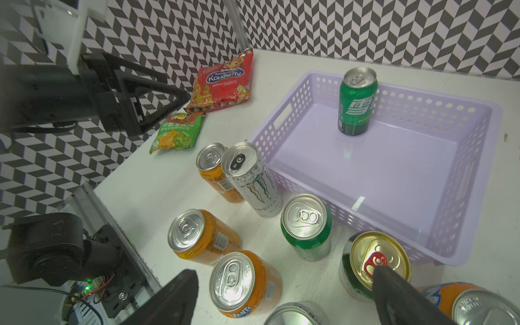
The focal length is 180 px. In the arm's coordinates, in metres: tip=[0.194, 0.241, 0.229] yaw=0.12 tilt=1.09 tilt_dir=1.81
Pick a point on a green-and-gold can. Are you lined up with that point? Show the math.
Green-and-gold can: at (358, 88)
Where the gripper would land, going straight down: (307, 295)
Offset right in the image ≈ 0.118 m
Offset up in the image ≈ 0.271 m
Image right, in the arm's axes = (cos(yaw), sin(yaw)) = (cos(0.12), sin(0.12)) = (0.993, 0.120)
Image up, in the arm's axes = (-sin(yaw), cos(yaw)) = (-0.120, 0.993)
Move = offset right · image right + offset up · image up = 0.118 · (0.993, 0.120) + 0.271 · (-0.120, 0.993) = (0.085, 0.283) m
Goal = tip + move = (0.194, 0.241) + (0.085, 0.283) = (0.279, 0.524) m
Length of the move = √(0.085² + 0.283²) = 0.295 m
Lined up (within 0.02 m)? 0.295 ≥ 0.02, so no
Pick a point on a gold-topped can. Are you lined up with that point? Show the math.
Gold-topped can: at (371, 249)
Where the gripper would land, going straight down: (307, 295)
Offset right in the image ≈ 0.076 m
Offset up in the image ≈ 0.033 m
Image right, in the arm's axes = (cos(yaw), sin(yaw)) = (cos(0.12), sin(0.12)) = (0.993, 0.120)
Image up, in the arm's axes = (-sin(yaw), cos(yaw)) = (-0.120, 0.993)
Move = offset right · image right + offset up · image up = 0.076 · (0.993, 0.120) + 0.033 · (-0.120, 0.993) = (0.072, 0.042) m
Goal = tip + move = (0.194, 0.241) + (0.072, 0.042) = (0.266, 0.283) m
Length of the move = √(0.072² + 0.042²) = 0.083 m
Lined up (within 0.02 m)? 0.083 ≥ 0.02, so no
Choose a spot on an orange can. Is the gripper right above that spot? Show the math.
Orange can: at (201, 238)
Where the gripper would land, going straight down: (307, 295)
Offset right in the image ≈ -0.122 m
Offset up in the image ≈ 0.052 m
Image right, in the arm's axes = (cos(yaw), sin(yaw)) = (cos(0.12), sin(0.12)) = (0.993, 0.120)
Image up, in the arm's axes = (-sin(yaw), cos(yaw)) = (-0.120, 0.993)
Move = offset right · image right + offset up · image up = -0.122 · (0.993, 0.120) + 0.052 · (-0.120, 0.993) = (-0.127, 0.037) m
Goal = tip + move = (0.194, 0.241) + (-0.127, 0.037) = (0.067, 0.278) m
Length of the move = √((-0.127)² + 0.037²) = 0.132 m
Lined up (within 0.02 m)? 0.132 ≥ 0.02, so no
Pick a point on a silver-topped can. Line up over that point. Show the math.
Silver-topped can: at (244, 167)
Where the gripper would land, going straight down: (307, 295)
Offset right in the image ≈ -0.058 m
Offset up in the image ≈ 0.124 m
Image right, in the arm's axes = (cos(yaw), sin(yaw)) = (cos(0.12), sin(0.12)) = (0.993, 0.120)
Image up, in the arm's axes = (-sin(yaw), cos(yaw)) = (-0.120, 0.993)
Move = offset right · image right + offset up · image up = -0.058 · (0.993, 0.120) + 0.124 · (-0.120, 0.993) = (-0.072, 0.116) m
Goal = tip + move = (0.194, 0.241) + (-0.072, 0.116) = (0.122, 0.357) m
Length of the move = √((-0.072)² + 0.116²) = 0.137 m
Lined up already (within 0.02 m)? 0.137 ≥ 0.02, so no
